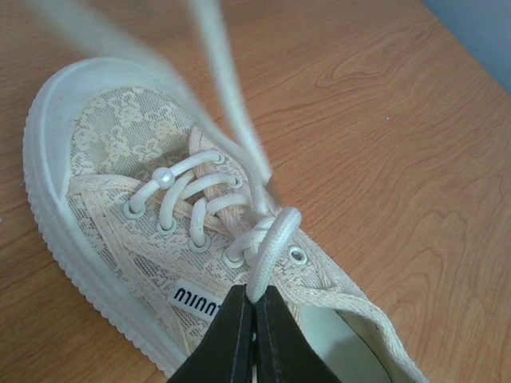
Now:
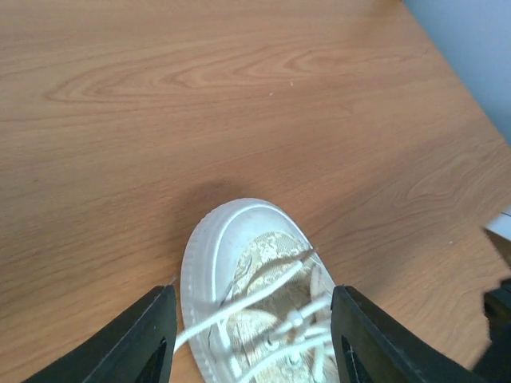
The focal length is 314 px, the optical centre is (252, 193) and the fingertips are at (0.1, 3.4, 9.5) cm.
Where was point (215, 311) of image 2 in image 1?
[49, 184]
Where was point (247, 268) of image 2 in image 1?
[95, 129]
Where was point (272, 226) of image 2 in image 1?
[128, 79]
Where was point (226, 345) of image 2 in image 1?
[69, 221]
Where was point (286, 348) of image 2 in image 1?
[155, 214]
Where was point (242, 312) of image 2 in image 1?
[87, 177]
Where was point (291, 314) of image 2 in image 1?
[158, 172]
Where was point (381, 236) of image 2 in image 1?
[305, 116]
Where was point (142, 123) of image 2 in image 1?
out of view
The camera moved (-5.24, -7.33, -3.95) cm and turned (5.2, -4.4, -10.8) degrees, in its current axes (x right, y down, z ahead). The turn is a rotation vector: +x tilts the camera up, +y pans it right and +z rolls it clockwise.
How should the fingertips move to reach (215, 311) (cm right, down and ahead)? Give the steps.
In image 1: (49, 184)
Lens distortion: small
Without the rotation = (49, 184) rotated by (-5.2, 4.4, 10.8) degrees = (85, 178)
Shift in y = 178 - 311 = -133 px
Pixels from centre = 178 - 193 = -15 px
Depth = (focal length × move down - pixels from centre × move ahead) / shift = (314 × (-7.33) - (-15) × (-3.95)) / (-133) = (-2301.62 - 59.25) / (-133) = -2360.87 / (-133) = 17.8 cm
Right of the camera = (x - centre x) × depth / focal length = (215 - 252) × 17.8 / 314 = -2.1 cm
Down from the camera = (y - centre y) × depth / focal length = (311 - 193) × 17.8 / 314 = 6.7 cm
Offset = (right, down, depth) - fingertips = (-2.1, 6.7, 17.8) - (0.1, 3.4, 9.5) = (-2.2, 3.3, 8.3) cm
Between the fingers? no
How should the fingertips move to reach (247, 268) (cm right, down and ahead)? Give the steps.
In image 1: (95, 129)
Lens distortion: small
Without the rotation = (95, 129) rotated by (-5.2, 4.4, 10.8) degrees = (138, 135)
Shift in y = 135 - 268 = -133 px
Pixels from centre = 135 - 193 = -58 px
Depth = (focal length × move down - pixels from centre × move ahead) / shift = (314 × (-7.33) - (-58) × (-3.95)) / (-133) = (-2301.62 - 229.1) / (-133) = -2530.72 / (-133) = 19.0 cm
Right of the camera = (x - centre x) × depth / focal length = (247 - 252) × 19.0 / 314 = -0.3 cm
Down from the camera = (y - centre y) × depth / focal length = (268 - 193) × 19.0 / 314 = 4.5 cm
Offset = (right, down, depth) - fingertips = (-0.3, 4.5, 19.0) - (0.1, 3.4, 9.5) = (-0.4, 1.1, 9.5) cm
Between the fingers? no
